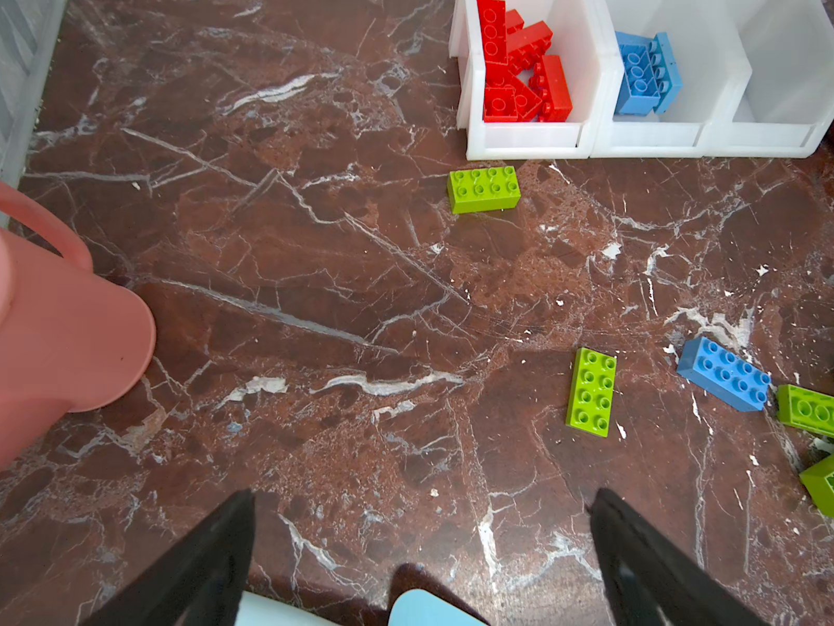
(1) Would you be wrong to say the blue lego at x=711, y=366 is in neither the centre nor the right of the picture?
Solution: yes
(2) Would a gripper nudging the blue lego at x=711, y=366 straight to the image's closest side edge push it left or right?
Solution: right
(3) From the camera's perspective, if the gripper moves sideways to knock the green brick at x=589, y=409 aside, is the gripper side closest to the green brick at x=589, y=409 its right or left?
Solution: right
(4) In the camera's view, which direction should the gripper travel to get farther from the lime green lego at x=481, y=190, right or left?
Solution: left
